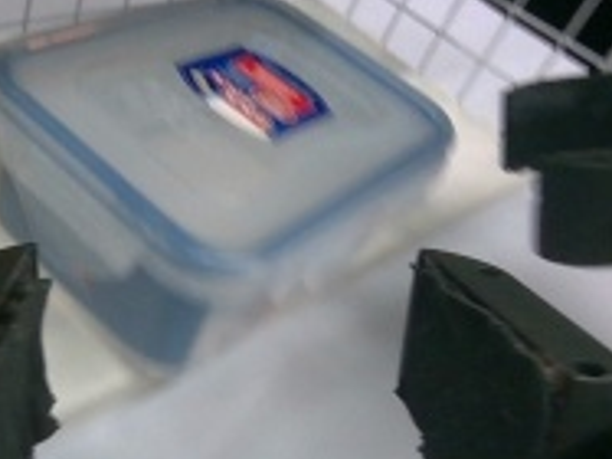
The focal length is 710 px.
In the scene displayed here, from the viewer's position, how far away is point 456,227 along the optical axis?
31.4 cm

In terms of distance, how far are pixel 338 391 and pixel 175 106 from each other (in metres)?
0.101

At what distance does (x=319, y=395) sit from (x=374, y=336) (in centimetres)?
3.7

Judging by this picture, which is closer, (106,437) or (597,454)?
(597,454)

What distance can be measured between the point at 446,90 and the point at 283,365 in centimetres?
22.3

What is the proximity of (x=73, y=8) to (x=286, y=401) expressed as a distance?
19.4 cm

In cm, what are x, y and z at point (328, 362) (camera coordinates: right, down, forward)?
(0.6, 4.2, 23.0)

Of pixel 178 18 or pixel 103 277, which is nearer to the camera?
pixel 103 277

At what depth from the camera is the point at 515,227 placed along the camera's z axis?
0.333 metres

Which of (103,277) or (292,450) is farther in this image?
(292,450)

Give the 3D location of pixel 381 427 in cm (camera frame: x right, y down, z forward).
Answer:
(2.2, 6.0, 21.9)

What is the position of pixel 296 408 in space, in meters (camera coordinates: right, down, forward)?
(-0.003, 0.053, 0.211)

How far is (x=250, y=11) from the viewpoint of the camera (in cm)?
23.7

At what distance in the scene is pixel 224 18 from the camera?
8.91 inches

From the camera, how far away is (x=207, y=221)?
0.517ft

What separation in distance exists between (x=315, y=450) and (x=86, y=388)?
7.0 cm

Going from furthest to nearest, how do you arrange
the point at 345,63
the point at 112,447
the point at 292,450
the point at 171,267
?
1. the point at 345,63
2. the point at 292,450
3. the point at 112,447
4. the point at 171,267

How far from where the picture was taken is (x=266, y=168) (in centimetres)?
18.0

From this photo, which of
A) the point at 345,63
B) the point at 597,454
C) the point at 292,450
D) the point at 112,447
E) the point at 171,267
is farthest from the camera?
the point at 345,63

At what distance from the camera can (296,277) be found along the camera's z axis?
0.172 m

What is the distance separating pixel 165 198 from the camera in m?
0.158

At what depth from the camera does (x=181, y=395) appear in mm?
197

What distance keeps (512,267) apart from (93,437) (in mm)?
194
